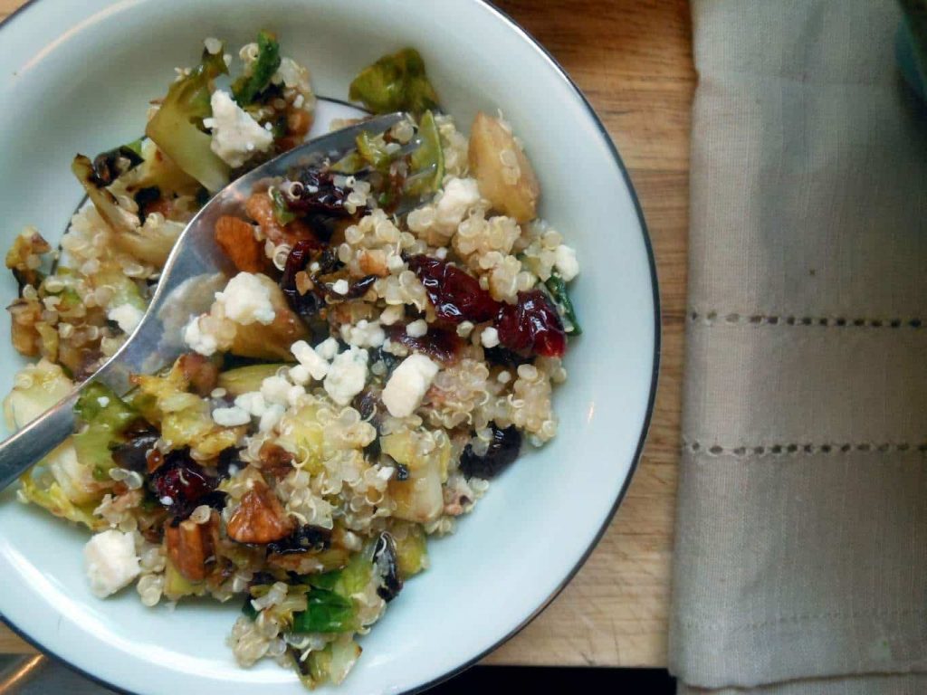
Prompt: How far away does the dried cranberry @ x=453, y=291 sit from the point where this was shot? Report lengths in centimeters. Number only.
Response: 23

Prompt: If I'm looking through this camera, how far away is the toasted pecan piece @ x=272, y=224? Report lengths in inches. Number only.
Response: 9

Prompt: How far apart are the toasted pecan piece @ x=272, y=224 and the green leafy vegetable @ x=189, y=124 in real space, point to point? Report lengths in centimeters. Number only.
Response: 3

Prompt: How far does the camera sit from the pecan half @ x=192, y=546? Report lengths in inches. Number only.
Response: 9

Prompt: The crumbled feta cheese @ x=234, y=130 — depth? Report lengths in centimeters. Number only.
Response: 24

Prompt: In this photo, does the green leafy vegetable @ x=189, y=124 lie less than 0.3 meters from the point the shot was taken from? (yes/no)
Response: Yes.

